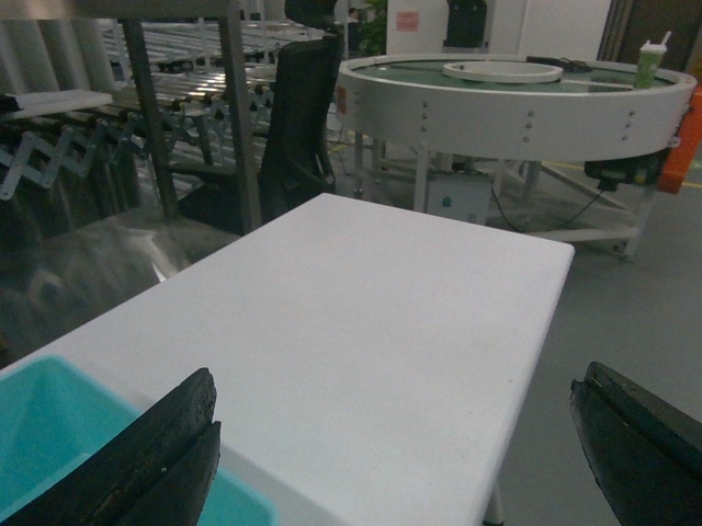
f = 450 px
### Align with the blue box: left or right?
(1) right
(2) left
(2) left

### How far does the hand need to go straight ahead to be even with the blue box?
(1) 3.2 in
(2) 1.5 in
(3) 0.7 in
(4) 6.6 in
(4) 6.6 in

